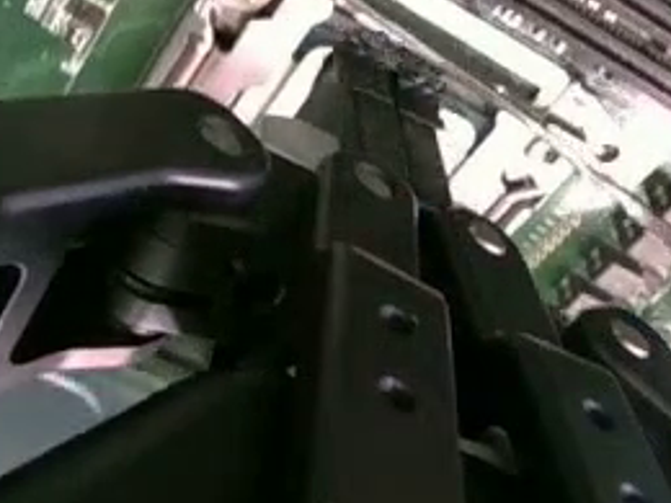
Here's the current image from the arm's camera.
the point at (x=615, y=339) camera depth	119 mm
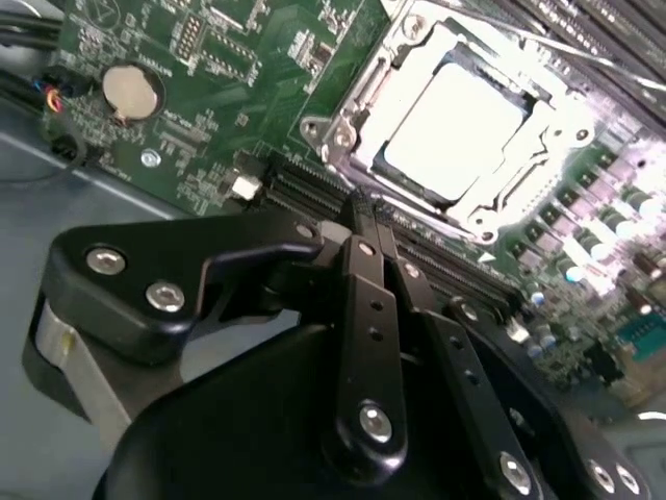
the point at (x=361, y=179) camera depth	174 mm
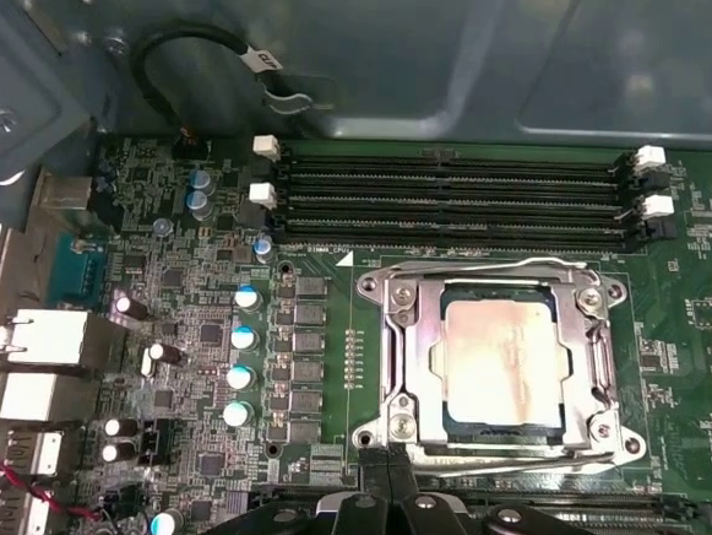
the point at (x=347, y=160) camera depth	196 mm
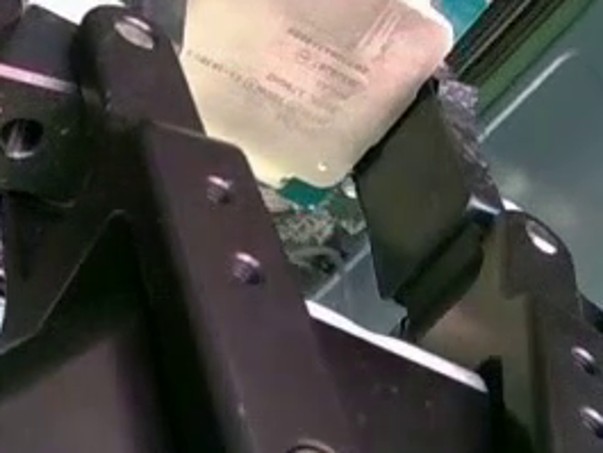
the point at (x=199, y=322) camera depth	71 mm
